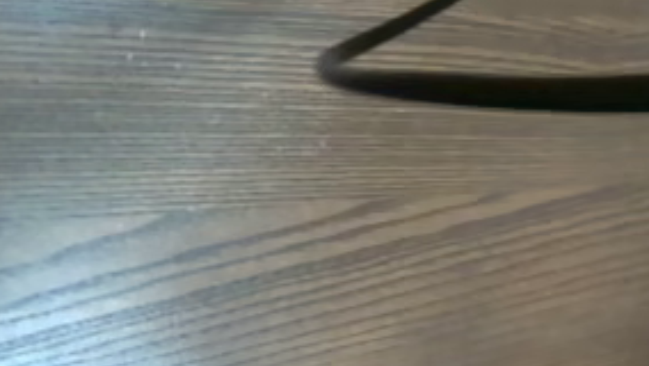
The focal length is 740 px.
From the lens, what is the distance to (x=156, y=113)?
0.32 m

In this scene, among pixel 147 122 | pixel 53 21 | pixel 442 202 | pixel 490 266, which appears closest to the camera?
pixel 53 21

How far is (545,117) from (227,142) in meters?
0.18

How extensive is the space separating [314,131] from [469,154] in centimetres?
9.1

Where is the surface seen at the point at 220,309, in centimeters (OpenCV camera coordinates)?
(-5.1, 6.2, 36.1)

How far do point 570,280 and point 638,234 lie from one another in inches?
2.21

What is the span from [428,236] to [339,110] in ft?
0.30

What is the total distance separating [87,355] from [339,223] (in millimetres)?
135

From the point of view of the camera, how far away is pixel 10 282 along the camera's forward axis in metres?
0.32

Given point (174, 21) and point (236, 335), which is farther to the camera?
point (236, 335)

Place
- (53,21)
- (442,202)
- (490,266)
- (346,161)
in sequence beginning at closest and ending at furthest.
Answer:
(53,21)
(346,161)
(442,202)
(490,266)

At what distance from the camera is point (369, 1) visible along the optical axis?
13.52 inches

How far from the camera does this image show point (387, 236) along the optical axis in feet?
1.27

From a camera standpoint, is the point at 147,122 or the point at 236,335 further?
the point at 236,335

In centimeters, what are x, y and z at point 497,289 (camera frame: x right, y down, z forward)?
(10.0, 6.2, 43.0)

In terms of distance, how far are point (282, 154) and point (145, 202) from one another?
2.61 inches

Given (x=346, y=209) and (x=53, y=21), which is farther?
(x=346, y=209)

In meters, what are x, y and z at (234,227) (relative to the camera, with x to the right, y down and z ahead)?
(-0.042, 0.021, 0.350)

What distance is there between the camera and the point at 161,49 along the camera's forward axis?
0.31 metres

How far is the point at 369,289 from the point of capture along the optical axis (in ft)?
1.29

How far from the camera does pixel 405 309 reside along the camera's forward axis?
0.41m

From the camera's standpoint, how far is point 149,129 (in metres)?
0.32

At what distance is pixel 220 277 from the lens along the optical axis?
1.167 feet
